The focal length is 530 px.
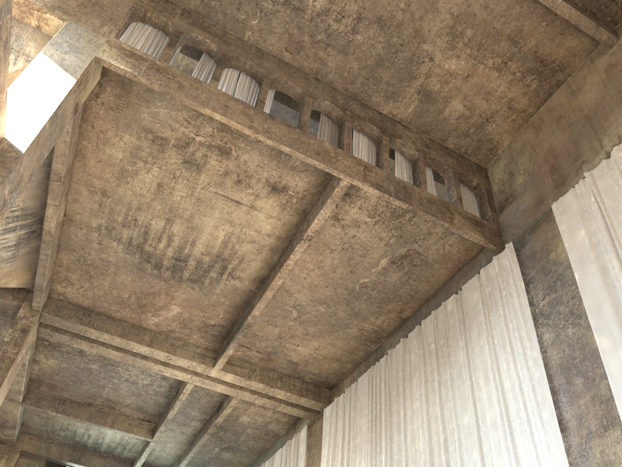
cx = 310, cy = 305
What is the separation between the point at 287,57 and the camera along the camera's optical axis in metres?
10.7

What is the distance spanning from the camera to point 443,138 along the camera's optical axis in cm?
1182

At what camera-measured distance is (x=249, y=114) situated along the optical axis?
9.11 meters

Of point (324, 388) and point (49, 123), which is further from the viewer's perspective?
point (324, 388)

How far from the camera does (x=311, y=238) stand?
10.7 metres

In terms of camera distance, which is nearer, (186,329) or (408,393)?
(408,393)

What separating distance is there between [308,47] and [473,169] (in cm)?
444

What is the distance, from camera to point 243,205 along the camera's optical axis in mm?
10841

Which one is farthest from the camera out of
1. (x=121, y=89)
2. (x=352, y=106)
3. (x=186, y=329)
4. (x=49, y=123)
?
(x=186, y=329)

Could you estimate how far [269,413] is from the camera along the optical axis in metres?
17.3

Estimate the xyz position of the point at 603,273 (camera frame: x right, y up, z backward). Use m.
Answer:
(4.30, 0.47, -7.86)

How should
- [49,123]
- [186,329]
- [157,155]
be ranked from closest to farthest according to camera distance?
[49,123] < [157,155] < [186,329]

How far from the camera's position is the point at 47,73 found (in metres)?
7.42

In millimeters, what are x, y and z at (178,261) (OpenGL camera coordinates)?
(-3046, 1008, -12251)

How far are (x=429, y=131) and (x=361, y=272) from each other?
11.2 ft

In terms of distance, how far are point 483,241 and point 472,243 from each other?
0.82 m

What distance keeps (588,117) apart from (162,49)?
7772 millimetres

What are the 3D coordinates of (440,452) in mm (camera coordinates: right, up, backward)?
(2404, -2721, -9894)

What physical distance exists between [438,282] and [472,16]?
17.4 feet

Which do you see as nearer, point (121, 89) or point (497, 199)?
point (121, 89)

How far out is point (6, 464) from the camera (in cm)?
1917

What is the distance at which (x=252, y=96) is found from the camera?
1016cm

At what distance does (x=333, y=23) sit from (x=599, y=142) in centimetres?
529
